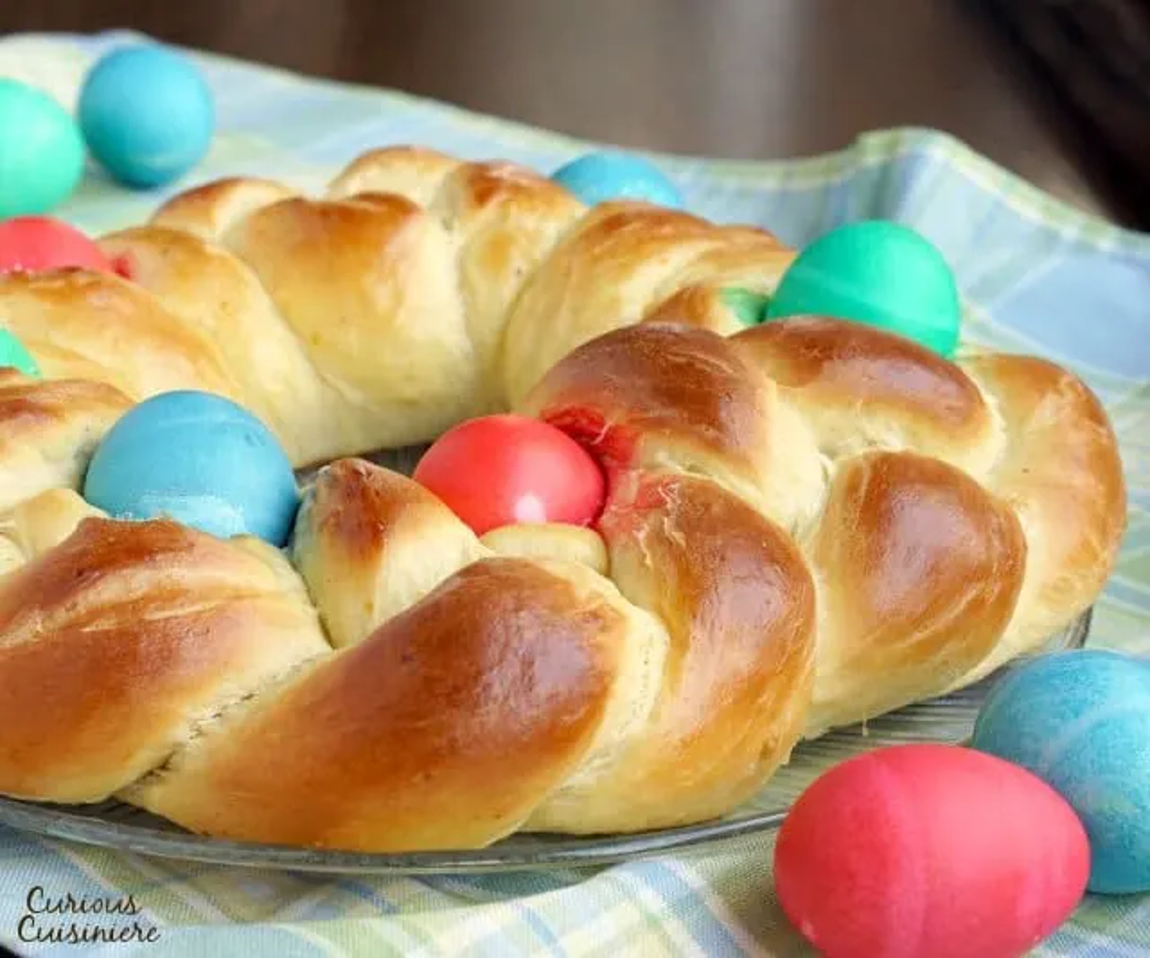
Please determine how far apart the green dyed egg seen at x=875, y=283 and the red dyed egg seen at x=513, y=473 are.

15.8 centimeters.

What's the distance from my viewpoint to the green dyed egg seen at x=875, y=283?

76.1 centimeters.

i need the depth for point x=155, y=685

60.7 centimeters.

